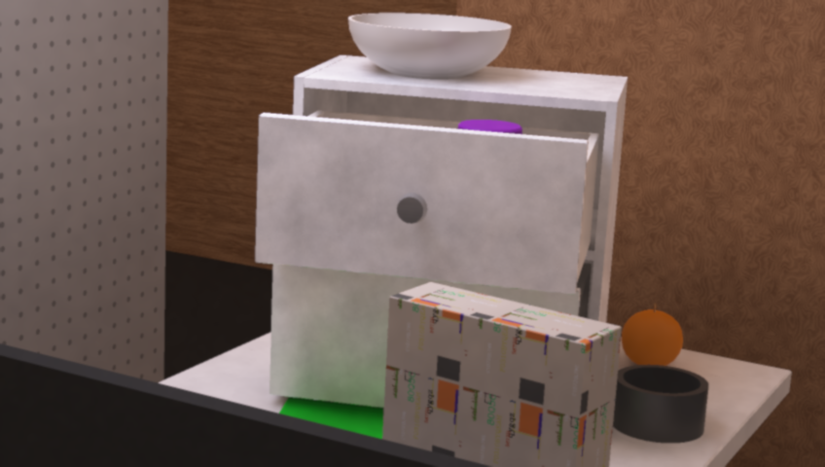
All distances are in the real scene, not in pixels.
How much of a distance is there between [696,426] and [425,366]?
1.296ft

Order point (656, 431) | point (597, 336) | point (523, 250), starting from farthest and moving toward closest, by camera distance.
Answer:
point (656, 431)
point (523, 250)
point (597, 336)

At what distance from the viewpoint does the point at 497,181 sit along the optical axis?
1290mm

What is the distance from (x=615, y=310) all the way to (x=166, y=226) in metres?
2.762

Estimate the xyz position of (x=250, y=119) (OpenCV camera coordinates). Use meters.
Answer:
(-0.479, -0.338, 4.323)

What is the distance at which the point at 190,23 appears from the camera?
434.8 centimetres

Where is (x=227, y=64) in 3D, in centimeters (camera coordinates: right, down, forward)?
(-54.8, -49.9, 432.1)

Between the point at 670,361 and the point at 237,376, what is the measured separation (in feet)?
1.551

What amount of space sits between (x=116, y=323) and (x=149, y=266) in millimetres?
96

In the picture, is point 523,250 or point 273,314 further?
point 273,314

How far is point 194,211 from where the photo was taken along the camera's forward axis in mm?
4475

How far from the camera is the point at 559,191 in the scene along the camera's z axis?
1281 mm

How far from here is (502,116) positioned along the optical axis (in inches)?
64.90

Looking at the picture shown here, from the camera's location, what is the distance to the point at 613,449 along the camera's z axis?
4.529ft

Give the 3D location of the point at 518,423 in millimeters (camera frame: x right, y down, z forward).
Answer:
(79, 142, 1092)

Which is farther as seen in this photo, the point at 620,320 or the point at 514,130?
the point at 620,320

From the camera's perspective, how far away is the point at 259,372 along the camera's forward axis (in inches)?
60.67

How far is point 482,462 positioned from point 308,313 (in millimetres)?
352

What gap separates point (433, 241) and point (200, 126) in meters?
3.176

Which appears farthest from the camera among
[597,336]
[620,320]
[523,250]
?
[620,320]

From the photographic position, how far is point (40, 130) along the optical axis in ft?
5.816

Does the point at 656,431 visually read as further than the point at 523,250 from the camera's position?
Yes

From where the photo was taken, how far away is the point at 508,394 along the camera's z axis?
3.583ft
